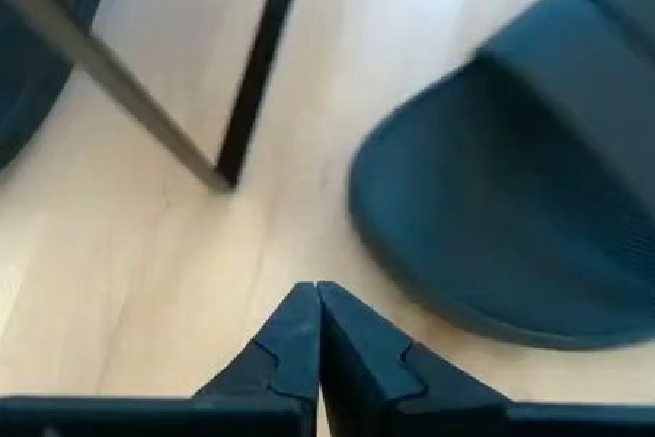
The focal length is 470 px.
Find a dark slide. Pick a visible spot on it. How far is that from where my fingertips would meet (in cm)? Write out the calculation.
Where the fingertips would meet: pixel (302, 303), depth ≈ 11.0 cm
Dark slide: pixel (596, 76), depth ≈ 12.2 cm
Ahead = object depth - fingertip depth = 12.2 - 11.0 = 1.2 cm
Right of the fingertips ≈ 7.8 cm
Down from the fingertips ≈ -5.7 cm
Distance = sqrt(ahead^2 + right^2 + down^2) = sqrt(1.2^2 + 7.8^2 + (-5.7)^2) = 9.7 cm
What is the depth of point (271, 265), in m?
0.175
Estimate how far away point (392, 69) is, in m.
0.184
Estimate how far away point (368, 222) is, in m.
0.152
